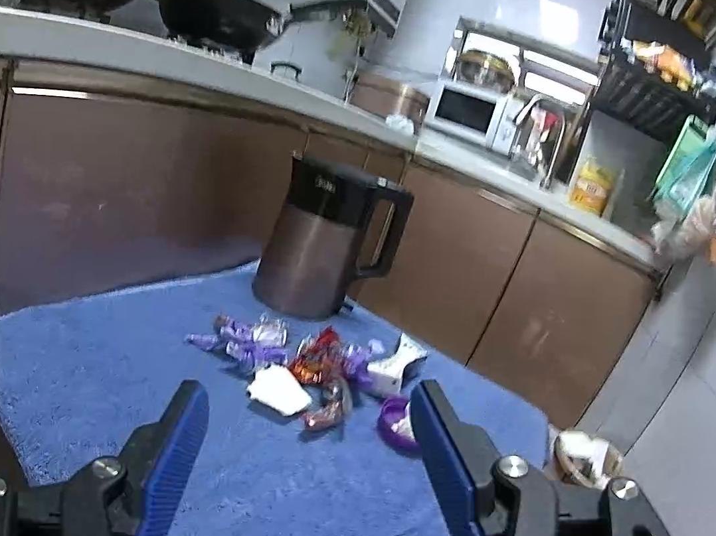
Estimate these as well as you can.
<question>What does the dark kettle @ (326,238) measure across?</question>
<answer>201 millimeters</answer>
